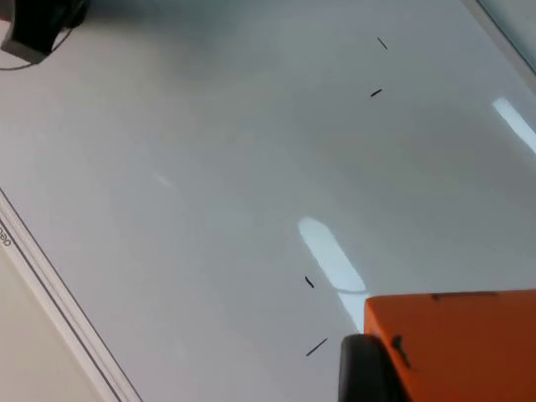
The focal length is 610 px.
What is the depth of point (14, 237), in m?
0.383
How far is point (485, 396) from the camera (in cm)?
9.9
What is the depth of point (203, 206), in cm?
40.6
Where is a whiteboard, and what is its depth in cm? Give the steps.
Location: (201, 157)
Edges: (83, 309), (489, 38)
Apparent span = sqrt((489 - 83)^2 + (309 - 38)^2) = 488 px
True span: about 36.0 cm
Distance = focal length * true span / apparent span = 610 * 36.0 / 488 = 45.0 cm
